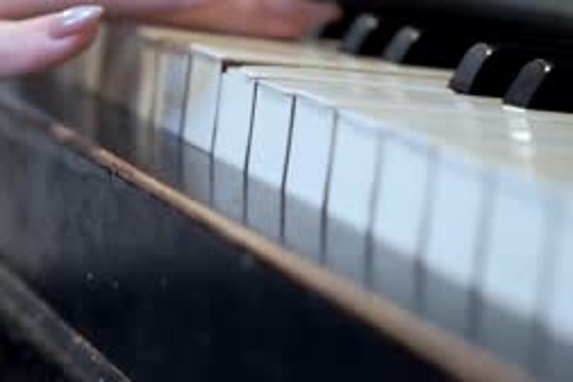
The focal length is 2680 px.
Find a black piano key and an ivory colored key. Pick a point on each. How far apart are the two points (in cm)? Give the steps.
Black piano key: pixel (424, 48), depth ≈ 72.2 cm
Ivory colored key: pixel (258, 53), depth ≈ 71.9 cm
Difference across the image ≈ 4.5 cm
Depth difference = 72.2 − 71.9 = 0.3 cm
Distance = √(difference across the image² + depth difference²) = √(4.5² + 0.3²) = 4.5 cm
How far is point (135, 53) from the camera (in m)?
0.747
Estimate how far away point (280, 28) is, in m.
0.773
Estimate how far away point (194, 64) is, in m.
0.697
